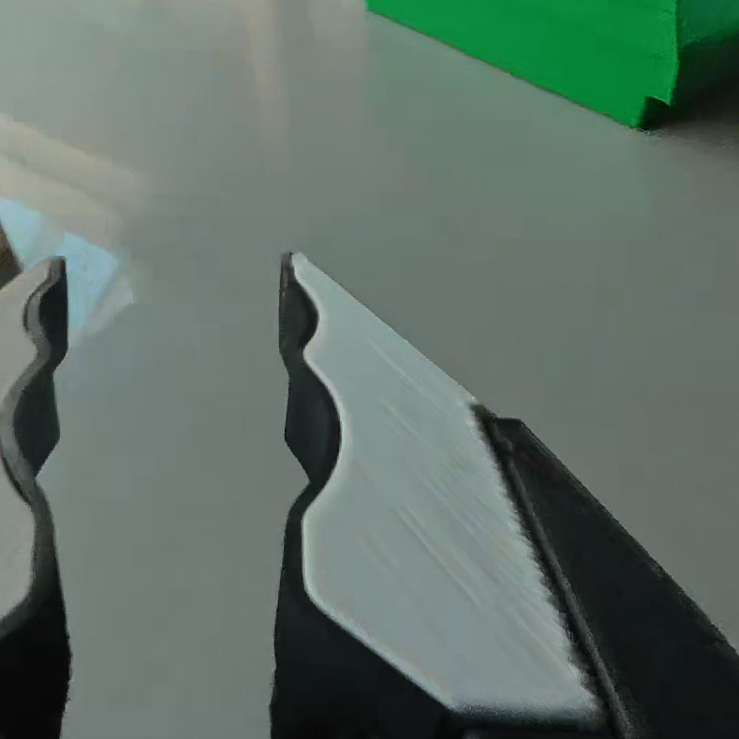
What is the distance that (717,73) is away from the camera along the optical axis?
0.496m

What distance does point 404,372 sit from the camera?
0.108 meters

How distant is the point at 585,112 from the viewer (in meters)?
0.513

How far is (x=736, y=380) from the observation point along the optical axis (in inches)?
14.66

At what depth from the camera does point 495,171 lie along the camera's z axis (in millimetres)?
477

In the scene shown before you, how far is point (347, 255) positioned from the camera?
0.431 m

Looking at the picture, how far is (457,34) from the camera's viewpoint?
22.16 inches

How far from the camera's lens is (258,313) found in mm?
402
